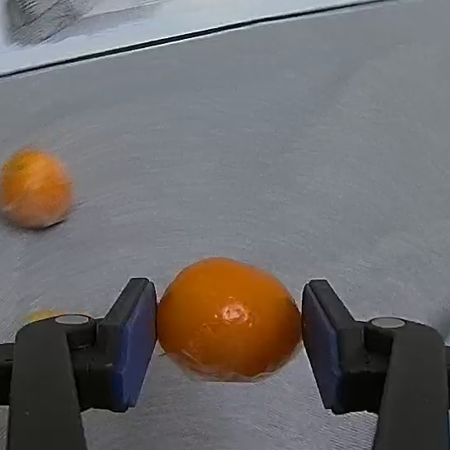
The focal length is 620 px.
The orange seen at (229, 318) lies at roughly 14.5 cm from the camera.
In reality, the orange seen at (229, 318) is 3.6 cm wide.
